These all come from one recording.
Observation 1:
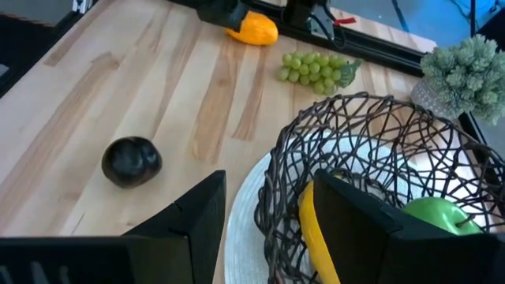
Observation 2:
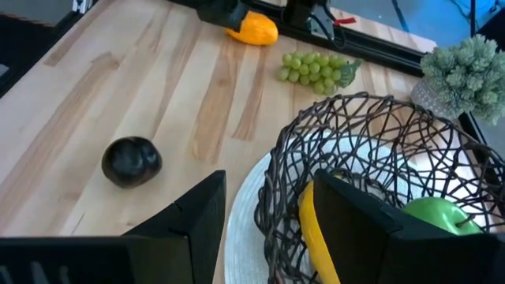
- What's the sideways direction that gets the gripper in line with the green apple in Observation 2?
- right
